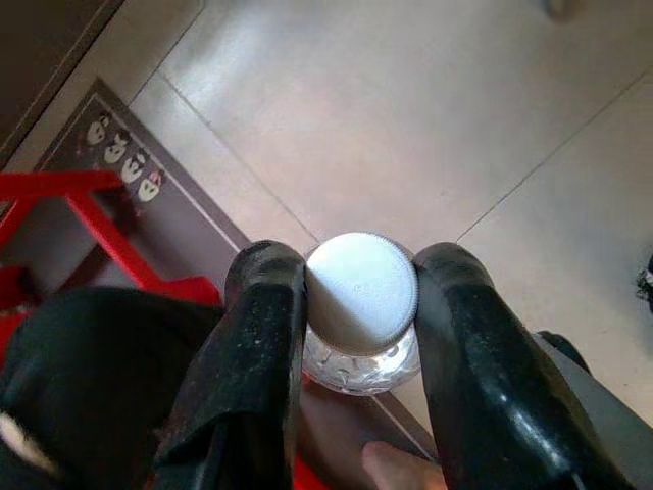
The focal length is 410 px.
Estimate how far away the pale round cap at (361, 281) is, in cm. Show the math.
Actual size ≈ 2.7 cm
Edge pixels: (361, 233), (361, 354)
Size in the image = 354 − 233 = 121 px
Distance from the camera = focal length × actual size / size in the image = 410 × 2.7 / 121 = 9.1 cm
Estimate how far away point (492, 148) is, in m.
0.617
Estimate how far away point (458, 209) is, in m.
0.630
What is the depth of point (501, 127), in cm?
61.3
